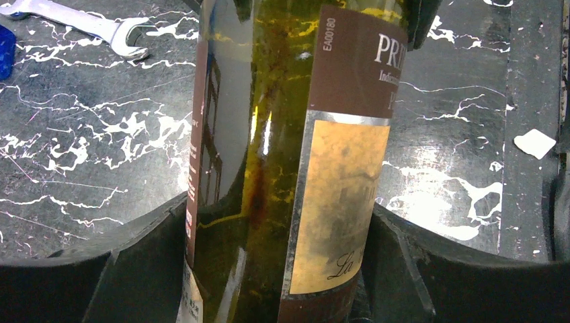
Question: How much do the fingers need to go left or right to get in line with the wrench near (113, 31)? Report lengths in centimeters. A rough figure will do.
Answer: 16 centimetres to the left to line up with the wrench near (113, 31).

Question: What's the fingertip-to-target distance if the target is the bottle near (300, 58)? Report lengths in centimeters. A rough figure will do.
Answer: Estimated at 9 centimetres.

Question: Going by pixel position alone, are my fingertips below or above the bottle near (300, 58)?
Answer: In the picture, the fingertips are below the bottle near (300, 58).

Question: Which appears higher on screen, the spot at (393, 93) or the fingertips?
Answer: In the picture, the spot at (393, 93) appears higher than the fingertips.

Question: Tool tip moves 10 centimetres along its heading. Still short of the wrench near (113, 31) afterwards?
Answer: yes

